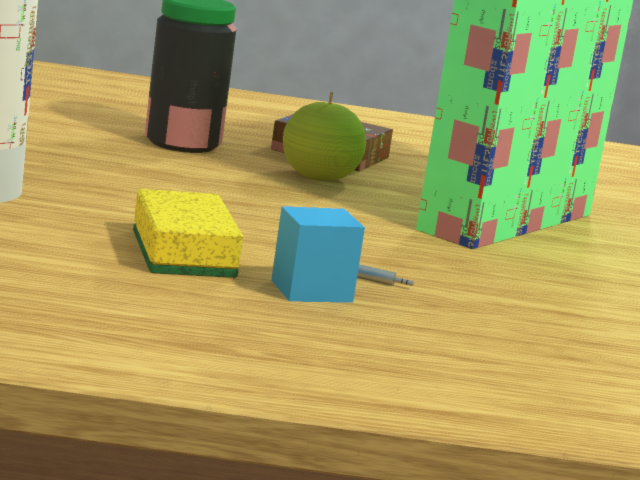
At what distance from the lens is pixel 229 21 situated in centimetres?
130.1

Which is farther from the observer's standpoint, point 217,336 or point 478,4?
point 478,4

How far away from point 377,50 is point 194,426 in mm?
3540

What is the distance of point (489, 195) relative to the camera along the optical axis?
1.160 meters

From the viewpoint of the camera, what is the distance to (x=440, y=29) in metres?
4.247

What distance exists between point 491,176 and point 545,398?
29.2 centimetres

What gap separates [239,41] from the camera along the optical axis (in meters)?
4.365

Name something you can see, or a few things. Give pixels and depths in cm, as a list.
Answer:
- sponge (187,234): 100.5 cm
- block (317,254): 99.0 cm

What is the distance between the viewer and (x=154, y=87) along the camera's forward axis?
4.308ft

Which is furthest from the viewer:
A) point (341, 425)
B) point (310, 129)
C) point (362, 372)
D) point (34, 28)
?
point (310, 129)

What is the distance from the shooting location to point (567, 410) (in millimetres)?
884

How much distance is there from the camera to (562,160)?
4.064 ft

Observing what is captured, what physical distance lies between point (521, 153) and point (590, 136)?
4.37 inches

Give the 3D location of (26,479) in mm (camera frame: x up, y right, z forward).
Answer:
(-393, -481, 2518)

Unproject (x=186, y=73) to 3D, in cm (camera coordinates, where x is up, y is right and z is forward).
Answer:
(14.0, -11.2, 129.4)

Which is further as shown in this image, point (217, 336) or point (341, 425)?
point (217, 336)

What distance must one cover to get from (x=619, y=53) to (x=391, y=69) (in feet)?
10.030

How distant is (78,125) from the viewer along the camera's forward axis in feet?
4.455
